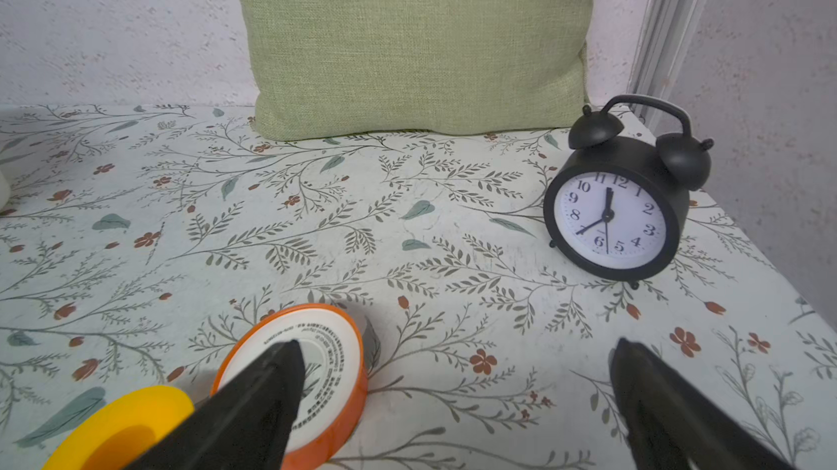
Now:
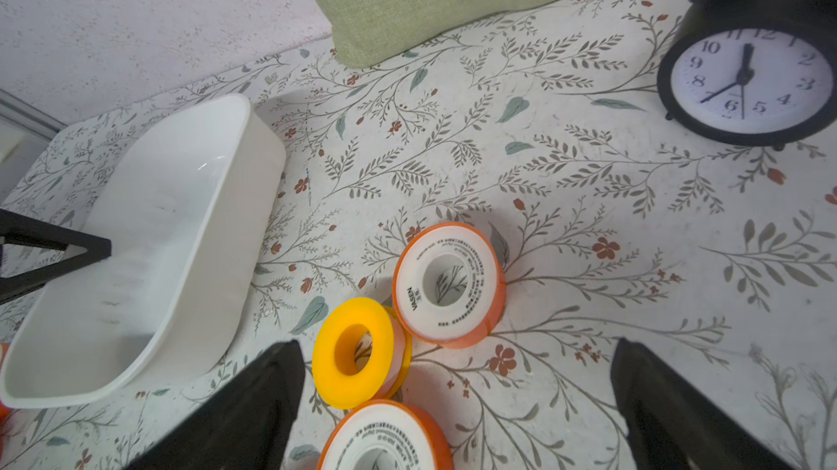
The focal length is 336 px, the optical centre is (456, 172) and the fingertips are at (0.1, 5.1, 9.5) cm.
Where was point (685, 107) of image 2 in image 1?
[564, 236]
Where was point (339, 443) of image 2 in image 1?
out of view
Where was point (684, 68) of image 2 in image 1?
[564, 201]
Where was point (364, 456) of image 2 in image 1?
out of view
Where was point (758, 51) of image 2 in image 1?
[616, 195]
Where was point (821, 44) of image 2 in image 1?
[657, 197]
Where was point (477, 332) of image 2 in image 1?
[313, 449]
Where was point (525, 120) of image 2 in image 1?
[427, 221]
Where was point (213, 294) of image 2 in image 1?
out of view
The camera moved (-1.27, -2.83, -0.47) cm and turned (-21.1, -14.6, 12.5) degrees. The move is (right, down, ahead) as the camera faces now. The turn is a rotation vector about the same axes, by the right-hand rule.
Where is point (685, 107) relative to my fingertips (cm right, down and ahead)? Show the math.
Match in image 1: (564, 236)
Lens distortion: small, but non-square pixels can throw off triangulation
Depth ≈ 22.2 cm
Right of the camera ≈ 15.2 cm
Down from the camera ≈ -4.0 cm
From the fingertips = (right, down, depth) - fingertips = (15.2, -4.0, 22.2) - (0.1, 5.1, 9.5) = (15.1, -9.1, 12.7) cm
Between the fingers? no
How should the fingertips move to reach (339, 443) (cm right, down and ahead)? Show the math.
Match in image 1: out of view, so can't triangulate
Depth ≈ 18.9 cm
Right of the camera ≈ -6.6 cm
Down from the camera ≈ 14.3 cm
From the fingertips = (right, down, depth) - fingertips = (-6.6, 14.3, 18.9) - (0.1, 5.1, 9.5) = (-6.7, 9.2, 9.4) cm
Between the fingers? no
